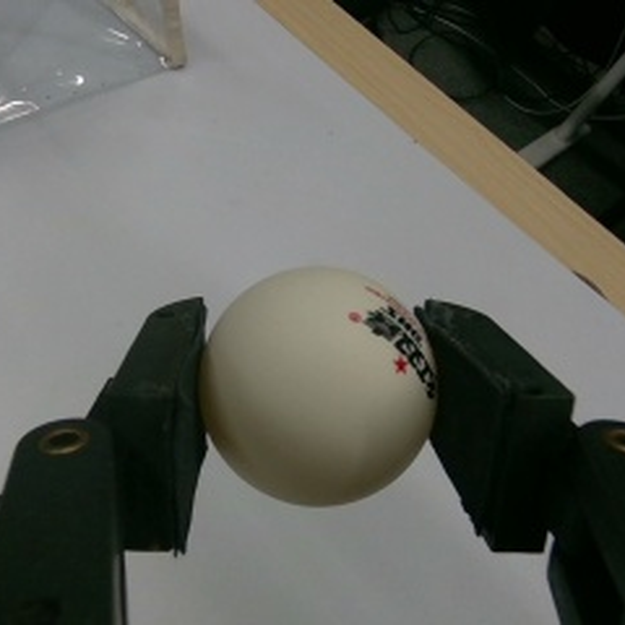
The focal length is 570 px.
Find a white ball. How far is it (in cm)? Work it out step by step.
Location: (316, 389)
Edge pixels: (319, 269), (319, 506)
Size in the image = 506 - 269 = 237 px
True size ~ 3.6 cm
Depth = focal length * true size / size in the image = 570 * 3.6 / 237 = 8.7 cm
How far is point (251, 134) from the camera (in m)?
0.34
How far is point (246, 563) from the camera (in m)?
0.21
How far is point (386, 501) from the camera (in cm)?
24.1
